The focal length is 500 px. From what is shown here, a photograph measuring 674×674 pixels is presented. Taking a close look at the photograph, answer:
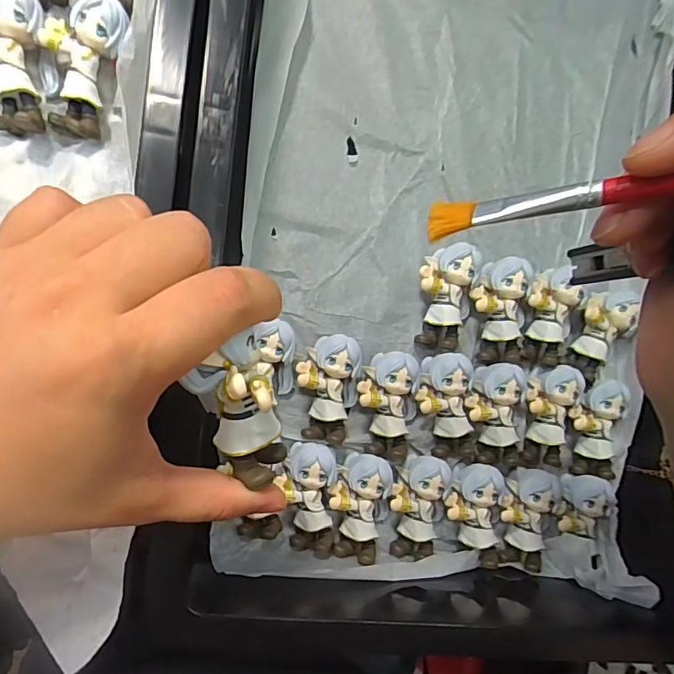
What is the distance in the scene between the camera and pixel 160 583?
24.7cm

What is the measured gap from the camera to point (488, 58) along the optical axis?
0.356 metres

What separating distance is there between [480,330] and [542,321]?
0.037 m

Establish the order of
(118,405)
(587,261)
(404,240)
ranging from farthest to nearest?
(404,240) → (587,261) → (118,405)

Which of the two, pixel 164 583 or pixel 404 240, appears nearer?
pixel 164 583

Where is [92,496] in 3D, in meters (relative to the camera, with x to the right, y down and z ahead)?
(-0.069, 0.045, 0.128)

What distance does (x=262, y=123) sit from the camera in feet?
1.004

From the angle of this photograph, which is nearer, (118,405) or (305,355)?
(118,405)

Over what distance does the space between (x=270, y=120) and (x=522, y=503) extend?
277 millimetres

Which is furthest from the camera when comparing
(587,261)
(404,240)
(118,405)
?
(404,240)

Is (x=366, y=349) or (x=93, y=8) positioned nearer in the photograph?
(x=93, y=8)

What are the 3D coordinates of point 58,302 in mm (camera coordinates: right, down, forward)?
(-68, -8, 116)

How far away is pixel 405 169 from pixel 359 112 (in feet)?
0.144

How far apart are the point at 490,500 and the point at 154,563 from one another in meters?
0.202

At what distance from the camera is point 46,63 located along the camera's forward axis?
26.3 centimetres

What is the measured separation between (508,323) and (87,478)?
0.858 ft

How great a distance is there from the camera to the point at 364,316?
0.319 meters

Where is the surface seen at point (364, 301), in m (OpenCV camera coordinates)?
(0.016, -0.019, 0.320)

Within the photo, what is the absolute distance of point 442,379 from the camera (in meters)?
0.305

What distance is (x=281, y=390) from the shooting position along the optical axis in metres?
0.299

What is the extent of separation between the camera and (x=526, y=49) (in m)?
0.360

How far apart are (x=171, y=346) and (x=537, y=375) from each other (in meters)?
0.276

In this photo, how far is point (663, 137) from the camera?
0.416 feet
